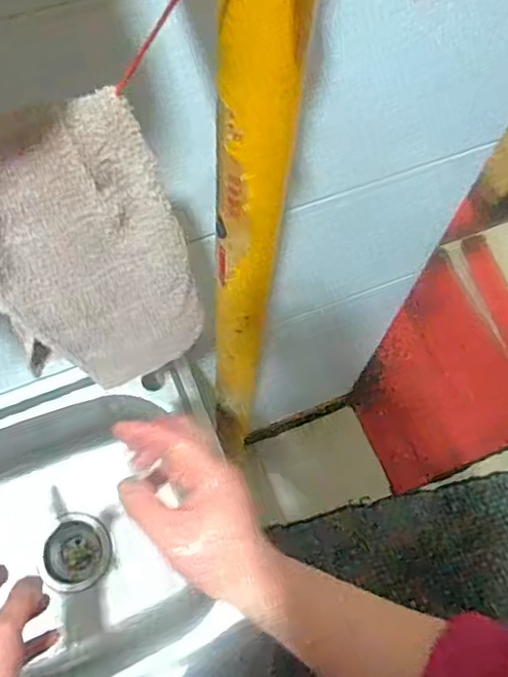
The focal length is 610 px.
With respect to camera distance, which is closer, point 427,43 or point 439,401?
point 427,43

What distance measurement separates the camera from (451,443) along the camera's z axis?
1687 millimetres

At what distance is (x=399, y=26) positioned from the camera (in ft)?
2.354

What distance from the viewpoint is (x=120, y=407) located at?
0.844 m

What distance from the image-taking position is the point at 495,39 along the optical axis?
2.169 feet

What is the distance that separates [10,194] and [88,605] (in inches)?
29.50

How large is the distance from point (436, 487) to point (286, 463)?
0.395m

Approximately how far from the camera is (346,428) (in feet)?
5.254

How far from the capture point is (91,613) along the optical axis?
0.875m

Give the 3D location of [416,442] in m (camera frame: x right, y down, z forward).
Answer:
(0.434, 0.279, 1.682)

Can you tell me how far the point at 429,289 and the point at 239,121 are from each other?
163.6 centimetres

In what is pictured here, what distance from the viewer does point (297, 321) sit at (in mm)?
1306

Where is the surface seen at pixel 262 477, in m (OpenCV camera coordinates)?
(0.018, 0.340, 1.518)

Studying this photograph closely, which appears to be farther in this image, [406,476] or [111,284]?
[406,476]

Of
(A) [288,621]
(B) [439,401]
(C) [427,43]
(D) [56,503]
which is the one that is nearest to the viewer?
(A) [288,621]

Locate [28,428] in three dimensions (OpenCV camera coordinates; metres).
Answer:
(-0.311, 0.123, 0.834)

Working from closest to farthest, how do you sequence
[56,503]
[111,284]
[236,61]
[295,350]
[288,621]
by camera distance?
[236,61]
[111,284]
[288,621]
[56,503]
[295,350]

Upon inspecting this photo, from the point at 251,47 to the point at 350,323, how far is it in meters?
0.999

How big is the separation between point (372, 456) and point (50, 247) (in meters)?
1.365

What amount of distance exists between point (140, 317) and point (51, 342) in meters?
0.064

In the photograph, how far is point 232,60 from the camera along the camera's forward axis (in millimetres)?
308

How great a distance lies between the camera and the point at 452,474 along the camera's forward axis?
161.9cm

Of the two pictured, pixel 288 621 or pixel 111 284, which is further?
pixel 288 621
